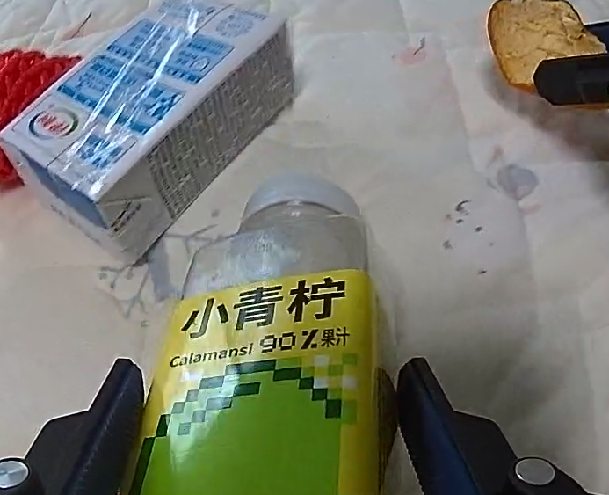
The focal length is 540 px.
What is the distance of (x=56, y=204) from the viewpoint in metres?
0.195

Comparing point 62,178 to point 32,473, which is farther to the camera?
point 62,178

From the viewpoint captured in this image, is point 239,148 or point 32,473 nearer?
point 32,473

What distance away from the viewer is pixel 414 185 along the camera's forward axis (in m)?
0.208

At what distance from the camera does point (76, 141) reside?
0.172 metres

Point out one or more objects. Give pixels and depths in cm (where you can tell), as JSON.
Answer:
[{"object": "clear plastic bottle", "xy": [260, 470]}, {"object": "blue-white milk carton", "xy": [155, 119], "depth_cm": 17.5}]

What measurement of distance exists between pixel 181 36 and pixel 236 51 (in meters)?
0.027

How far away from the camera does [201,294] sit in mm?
127

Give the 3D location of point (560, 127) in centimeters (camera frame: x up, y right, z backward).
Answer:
(5.3, 11.7, -22.3)

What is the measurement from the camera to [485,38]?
0.258m

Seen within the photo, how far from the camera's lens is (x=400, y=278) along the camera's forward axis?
18.7 centimetres

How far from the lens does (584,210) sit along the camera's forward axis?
19.9 centimetres

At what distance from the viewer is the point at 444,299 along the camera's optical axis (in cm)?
18.2

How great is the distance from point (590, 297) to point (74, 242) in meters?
0.198

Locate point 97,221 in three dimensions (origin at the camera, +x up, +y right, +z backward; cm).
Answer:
(0.9, -6.9, -17.1)

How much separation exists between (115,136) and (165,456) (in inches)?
4.55

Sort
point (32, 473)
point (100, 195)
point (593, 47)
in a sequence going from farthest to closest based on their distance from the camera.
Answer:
point (593, 47) > point (100, 195) > point (32, 473)

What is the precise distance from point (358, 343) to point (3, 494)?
2.83 inches
